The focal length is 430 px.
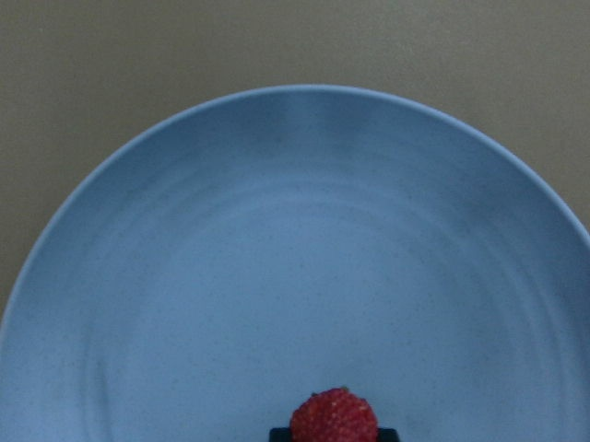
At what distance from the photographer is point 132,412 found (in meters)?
0.17

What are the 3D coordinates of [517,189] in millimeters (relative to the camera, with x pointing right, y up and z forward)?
(85, 12, 163)

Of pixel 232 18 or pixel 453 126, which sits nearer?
pixel 453 126

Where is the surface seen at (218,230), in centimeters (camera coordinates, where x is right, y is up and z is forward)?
(-3.3, -0.5, 18.2)

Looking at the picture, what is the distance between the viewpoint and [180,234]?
0.597ft

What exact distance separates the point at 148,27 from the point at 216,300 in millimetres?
132

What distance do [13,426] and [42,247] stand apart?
69 millimetres

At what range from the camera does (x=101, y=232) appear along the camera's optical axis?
173mm

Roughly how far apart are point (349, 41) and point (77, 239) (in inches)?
5.67

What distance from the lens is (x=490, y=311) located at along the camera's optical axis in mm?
168

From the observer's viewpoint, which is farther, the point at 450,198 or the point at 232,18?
the point at 232,18

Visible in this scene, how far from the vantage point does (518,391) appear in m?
0.16

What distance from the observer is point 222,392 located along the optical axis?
17.5 centimetres

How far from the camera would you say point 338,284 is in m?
0.17

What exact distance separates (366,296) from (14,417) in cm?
14.3

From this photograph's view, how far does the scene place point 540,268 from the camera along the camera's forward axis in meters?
0.16

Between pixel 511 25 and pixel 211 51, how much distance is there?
134 millimetres

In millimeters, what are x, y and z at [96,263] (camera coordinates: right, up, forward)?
(-82, -18, 175)

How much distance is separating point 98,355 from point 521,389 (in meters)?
0.17

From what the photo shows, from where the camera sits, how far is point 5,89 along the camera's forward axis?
0.20m
